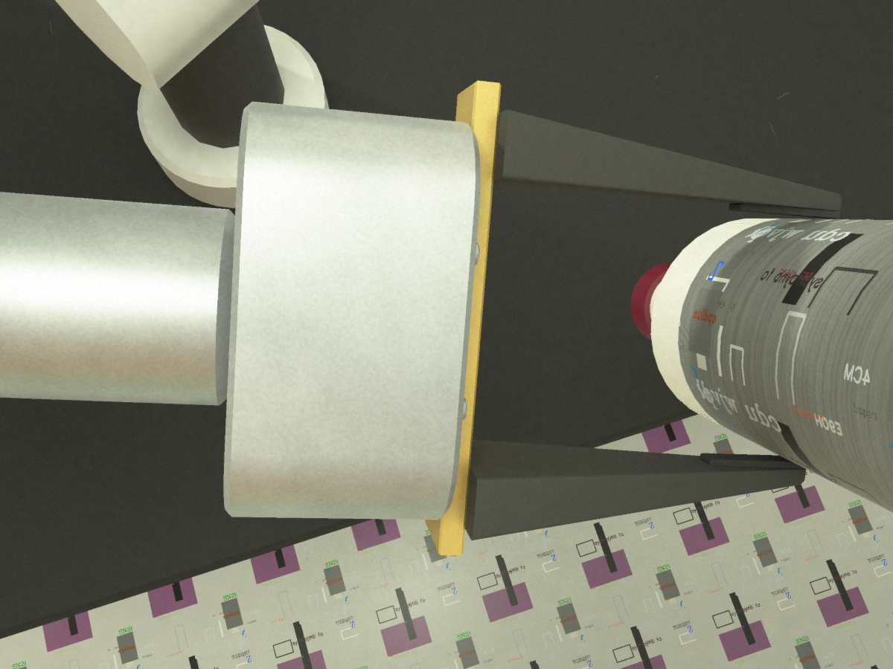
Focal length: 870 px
Query: Can you tell me whether the bottle at pixel [784, 340] or point [383, 560] is closer to the camera?
Result: The bottle at pixel [784, 340].
Query: the depth at point [729, 212]?
Result: 0.506 m.
Query: what depth is point [160, 231] at
Result: 0.181 m.
Query: Compute the depth of point [175, 143] in camera coordinates.
Result: 0.478 m.
Query: Please compute the straight-line distance between the bottle at pixel [784, 340] and point [729, 212].
Result: 0.338 m.
